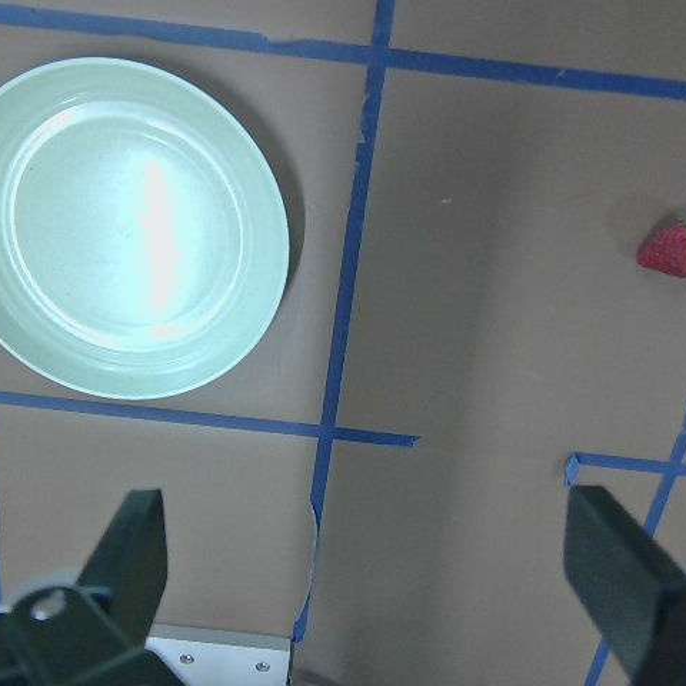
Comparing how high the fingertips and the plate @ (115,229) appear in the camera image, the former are lower.
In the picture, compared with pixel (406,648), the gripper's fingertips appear higher.
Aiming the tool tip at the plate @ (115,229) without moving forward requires 13.5 cm to the left and 5.4 cm up.
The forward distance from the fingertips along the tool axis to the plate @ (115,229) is 24.7 cm.
